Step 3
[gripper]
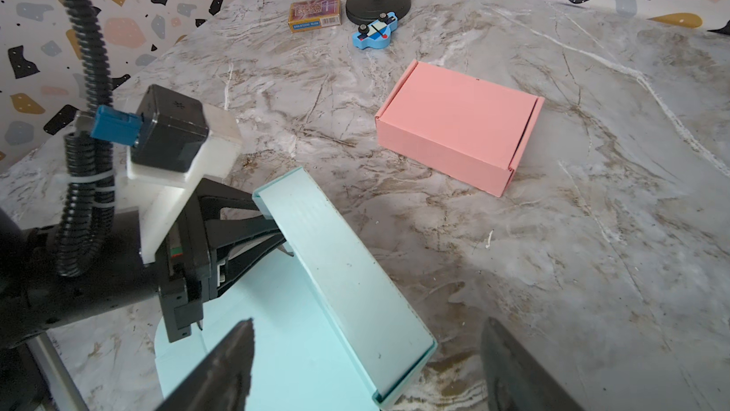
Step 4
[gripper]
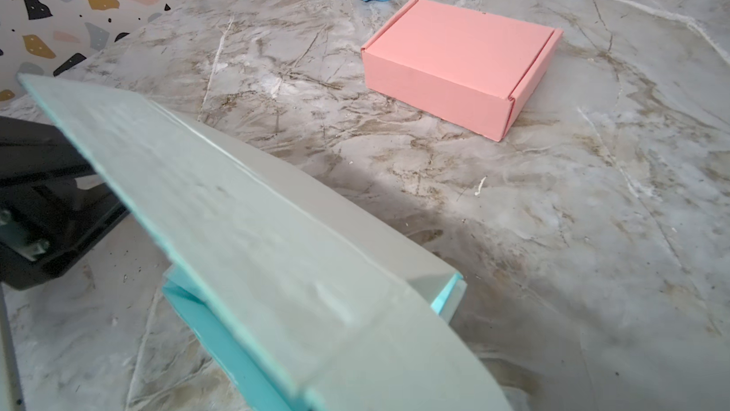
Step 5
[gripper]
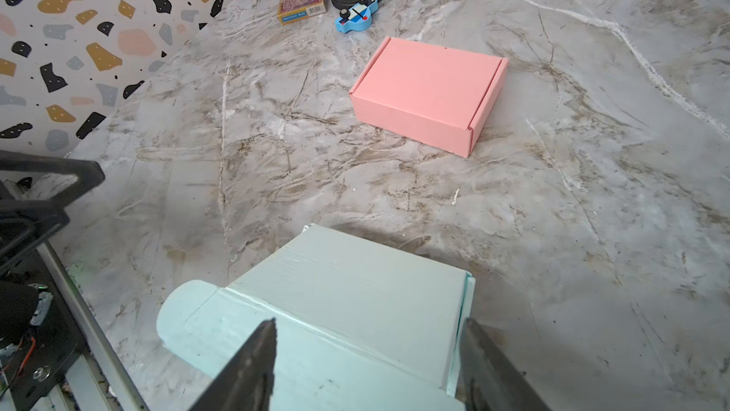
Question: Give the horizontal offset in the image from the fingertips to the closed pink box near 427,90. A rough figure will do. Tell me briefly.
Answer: Something like 7 cm to the right.

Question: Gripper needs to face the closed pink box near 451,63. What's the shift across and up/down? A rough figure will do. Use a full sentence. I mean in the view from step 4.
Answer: Move 8 cm to the right and 4 cm up to align with the closed pink box near 451,63.

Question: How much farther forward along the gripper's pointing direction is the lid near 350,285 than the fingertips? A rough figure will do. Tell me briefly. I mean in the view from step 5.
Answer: About 9 cm along the axis.

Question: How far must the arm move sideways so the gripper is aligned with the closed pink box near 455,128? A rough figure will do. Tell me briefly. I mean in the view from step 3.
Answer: Maybe 10 cm to the right.

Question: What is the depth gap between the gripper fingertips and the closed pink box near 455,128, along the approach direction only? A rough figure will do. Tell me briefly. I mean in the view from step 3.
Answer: 23 cm.

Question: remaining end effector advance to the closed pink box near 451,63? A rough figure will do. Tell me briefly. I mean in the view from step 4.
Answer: 21 cm from the fingertips.

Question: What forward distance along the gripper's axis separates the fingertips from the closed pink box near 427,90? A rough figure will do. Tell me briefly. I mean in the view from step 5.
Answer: Around 27 cm to go.

